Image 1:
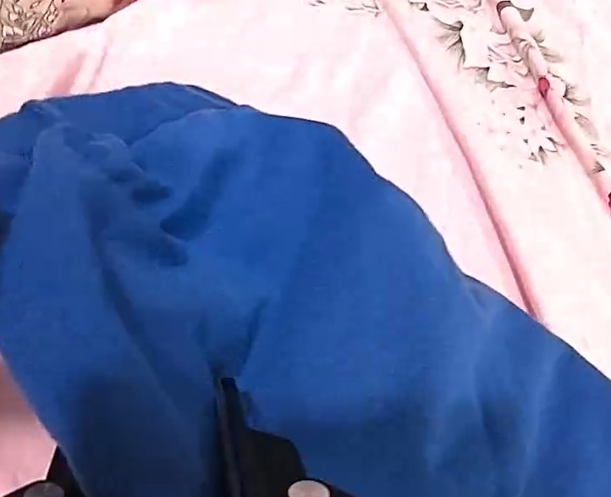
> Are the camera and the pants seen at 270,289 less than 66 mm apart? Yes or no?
No
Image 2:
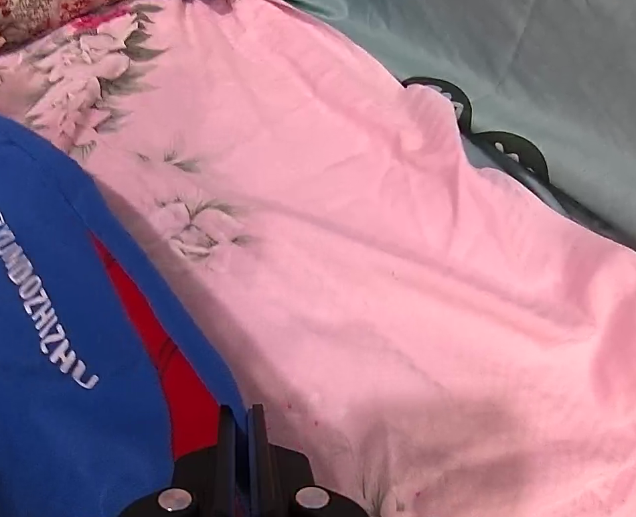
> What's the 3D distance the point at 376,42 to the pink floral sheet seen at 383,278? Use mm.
274 mm
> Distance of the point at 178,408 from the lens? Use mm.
142 mm
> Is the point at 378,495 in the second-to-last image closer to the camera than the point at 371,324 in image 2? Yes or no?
Yes
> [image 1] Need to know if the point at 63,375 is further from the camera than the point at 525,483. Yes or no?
No
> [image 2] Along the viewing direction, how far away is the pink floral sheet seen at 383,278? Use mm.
229 mm
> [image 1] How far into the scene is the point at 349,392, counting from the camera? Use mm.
120 mm
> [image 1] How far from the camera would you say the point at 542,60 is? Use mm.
310 mm
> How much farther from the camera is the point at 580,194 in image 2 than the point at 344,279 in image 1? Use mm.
132 mm
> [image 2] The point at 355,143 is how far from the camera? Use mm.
287 mm
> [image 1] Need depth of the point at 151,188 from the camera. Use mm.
129 mm
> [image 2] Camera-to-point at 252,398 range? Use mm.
183 mm
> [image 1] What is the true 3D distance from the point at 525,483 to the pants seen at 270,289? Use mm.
89 mm
